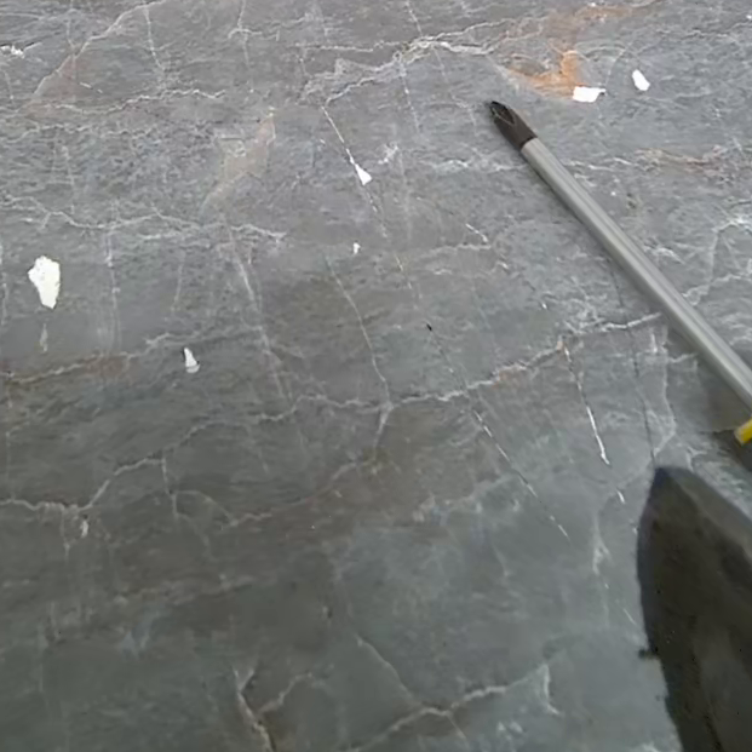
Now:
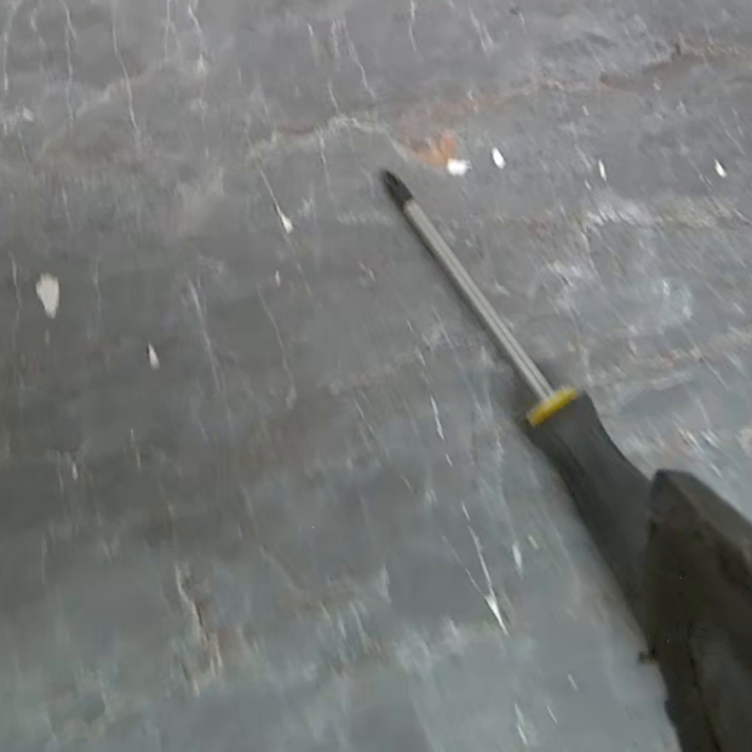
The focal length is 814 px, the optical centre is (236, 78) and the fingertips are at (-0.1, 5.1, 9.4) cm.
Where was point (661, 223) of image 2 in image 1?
out of view
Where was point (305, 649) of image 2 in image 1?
out of view
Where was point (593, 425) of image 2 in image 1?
out of view
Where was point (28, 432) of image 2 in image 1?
[19, 474]
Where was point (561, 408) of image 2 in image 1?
out of view
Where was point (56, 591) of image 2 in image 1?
[60, 708]
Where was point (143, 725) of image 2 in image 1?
out of view
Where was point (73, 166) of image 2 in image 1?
[76, 113]
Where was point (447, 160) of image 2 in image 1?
[572, 86]
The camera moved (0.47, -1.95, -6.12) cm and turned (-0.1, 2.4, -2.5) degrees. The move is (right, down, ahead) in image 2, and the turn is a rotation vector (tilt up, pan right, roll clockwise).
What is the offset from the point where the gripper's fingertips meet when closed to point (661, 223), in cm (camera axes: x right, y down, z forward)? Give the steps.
Match in image 1: out of view, so can't triangulate
Depth ≈ 25.0 cm
Right of the camera ≈ 13.1 cm
Down from the camera ≈ 4.2 cm
From the fingertips = (right, down, depth) - fingertips = (13.1, 4.2, 25.0) - (-0.1, 5.1, 9.4) = (13.2, -0.9, 15.6) cm
Between the fingers? no
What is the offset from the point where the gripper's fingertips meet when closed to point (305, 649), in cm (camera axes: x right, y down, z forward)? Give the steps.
Match in image 1: out of view, so can't triangulate
Depth ≈ 18.4 cm
Right of the camera ≈ 1.6 cm
Down from the camera ≈ 12.1 cm
From the fingertips = (right, down, depth) - fingertips = (1.6, 12.1, 18.4) - (-0.1, 5.1, 9.4) = (1.7, 7.0, 9.0) cm
Between the fingers? no
